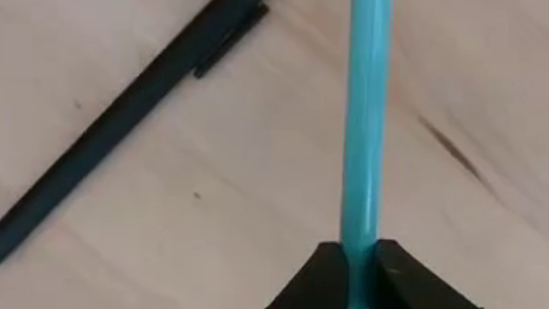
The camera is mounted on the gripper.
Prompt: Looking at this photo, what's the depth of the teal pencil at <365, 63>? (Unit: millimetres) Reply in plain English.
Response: That's 100 millimetres.

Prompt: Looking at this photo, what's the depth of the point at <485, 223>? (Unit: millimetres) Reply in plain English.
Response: That's 173 millimetres.

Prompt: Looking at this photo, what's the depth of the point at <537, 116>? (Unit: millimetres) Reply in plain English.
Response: That's 165 millimetres.

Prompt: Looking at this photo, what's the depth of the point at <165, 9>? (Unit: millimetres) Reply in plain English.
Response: That's 172 millimetres.

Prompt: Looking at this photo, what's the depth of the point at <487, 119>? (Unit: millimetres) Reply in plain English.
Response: That's 167 millimetres.

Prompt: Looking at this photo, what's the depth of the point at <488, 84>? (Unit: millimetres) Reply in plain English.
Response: That's 165 millimetres.

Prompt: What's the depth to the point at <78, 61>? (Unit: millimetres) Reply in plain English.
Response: It's 178 millimetres away.

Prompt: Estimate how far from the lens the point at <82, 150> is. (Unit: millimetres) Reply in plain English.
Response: I'd estimate 178 millimetres.

